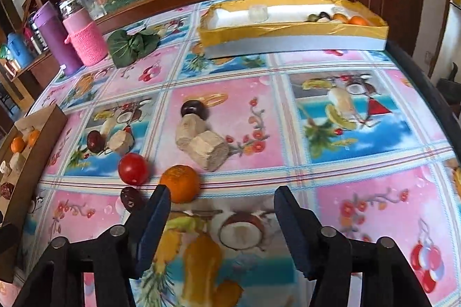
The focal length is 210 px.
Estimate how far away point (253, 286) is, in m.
0.115
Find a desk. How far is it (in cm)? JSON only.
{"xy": [381, 157], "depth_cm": 15.0}
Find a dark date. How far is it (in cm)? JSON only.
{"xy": [131, 198], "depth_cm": 16.3}
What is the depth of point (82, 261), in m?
0.058
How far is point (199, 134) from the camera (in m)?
0.175
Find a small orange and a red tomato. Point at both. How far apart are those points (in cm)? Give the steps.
Small orange: pixel (180, 183), depth ≈ 15.5 cm
Red tomato: pixel (133, 168), depth ≈ 17.6 cm
Offset in the image plane ≈ 4.7 cm
Depth offset = 17.6 − 15.5 = 2.1 cm
Distance = √(offset in the image plane² + depth offset²) = √(4.7² + 2.1²) = 5.1 cm
